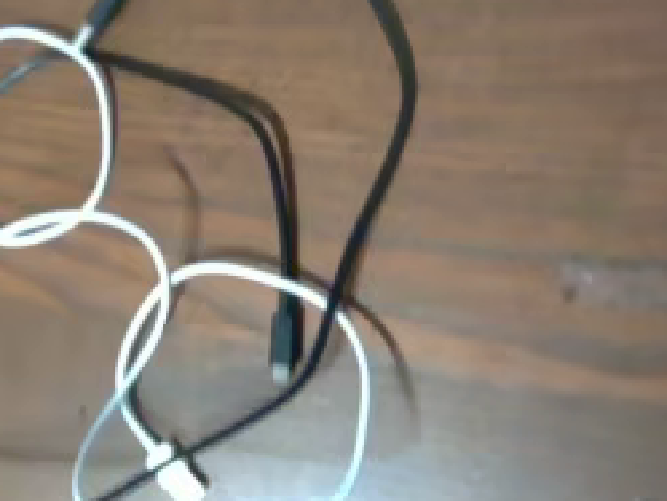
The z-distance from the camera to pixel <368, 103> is 35.0 cm.
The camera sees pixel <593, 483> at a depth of 32.3 cm.
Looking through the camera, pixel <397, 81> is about 34.7 cm away.
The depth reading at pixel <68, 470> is 38.0 cm.
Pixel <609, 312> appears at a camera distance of 32.4 cm.
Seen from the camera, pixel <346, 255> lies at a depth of 34.7 cm.
